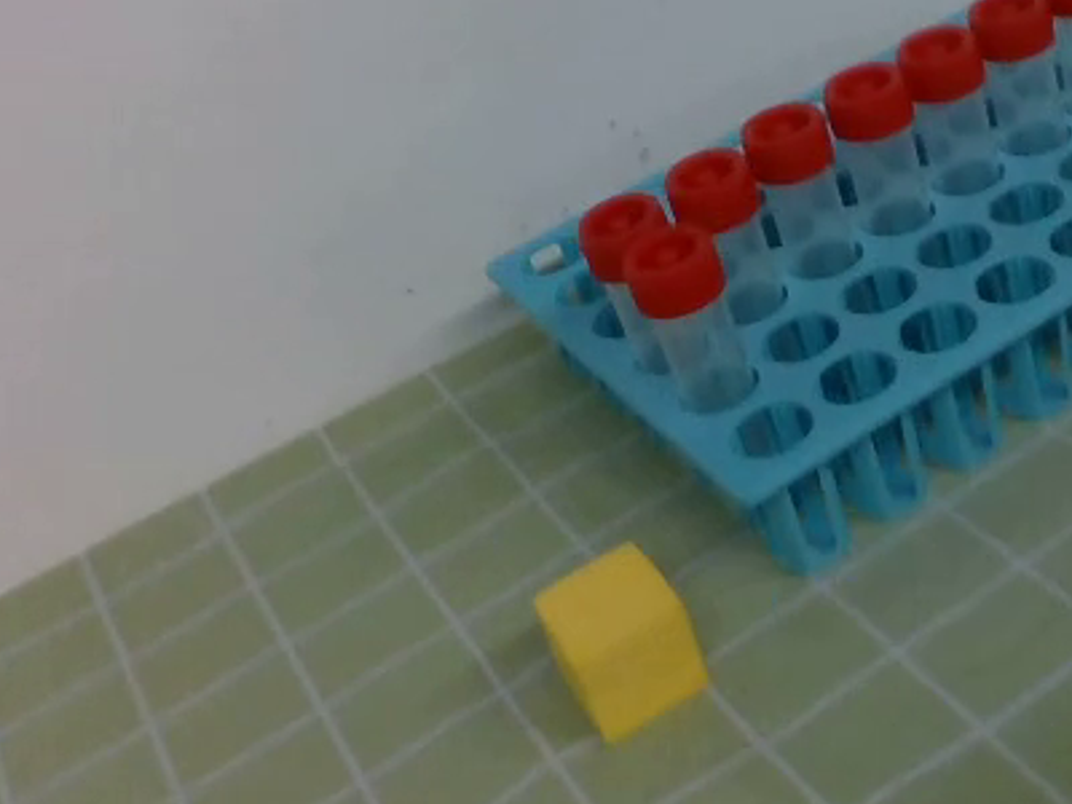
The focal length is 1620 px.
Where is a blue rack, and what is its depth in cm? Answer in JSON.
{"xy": [893, 365], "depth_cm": 53.6}
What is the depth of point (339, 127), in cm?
63.4
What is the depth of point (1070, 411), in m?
0.57
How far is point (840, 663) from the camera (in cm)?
49.6
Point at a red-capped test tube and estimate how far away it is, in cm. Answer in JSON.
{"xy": [708, 186], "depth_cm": 54.1}
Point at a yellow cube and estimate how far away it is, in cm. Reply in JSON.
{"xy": [615, 620], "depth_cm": 48.6}
